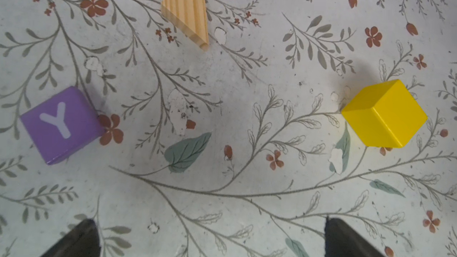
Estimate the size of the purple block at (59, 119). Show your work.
Physical span ≈ 3.0 cm
Edges: (47, 99), (78, 149)
Span in the image = √((78 − 47)² + (149 − 99)²) = 59 px
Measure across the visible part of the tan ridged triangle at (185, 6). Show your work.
Physical span ≈ 2.8 cm
Edges: (161, 9), (204, 5)
Span in the image = √((204 − 161)² + (9 − 5)²) = 43 px
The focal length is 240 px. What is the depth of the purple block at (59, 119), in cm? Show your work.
Distance from the camera = focal length × physical span / span in the image = 240 × 3.0 / 59 = 12.2 cm
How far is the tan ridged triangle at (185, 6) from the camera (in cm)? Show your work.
Distance from the camera = focal length × physical span / span in the image = 240 × 2.8 / 43 = 15.6 cm
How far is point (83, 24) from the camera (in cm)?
15.5
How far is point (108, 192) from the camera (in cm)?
14.3
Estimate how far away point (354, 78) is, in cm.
18.5
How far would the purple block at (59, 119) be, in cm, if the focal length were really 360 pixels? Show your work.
Distance from the camera = focal length × physical span / span in the image = 360 × 3.0 / 59 = 18.3 cm
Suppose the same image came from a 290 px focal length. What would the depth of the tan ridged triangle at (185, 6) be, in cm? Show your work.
Distance from the camera = focal length × physical span / span in the image = 290 × 2.8 / 43 = 18.9 cm
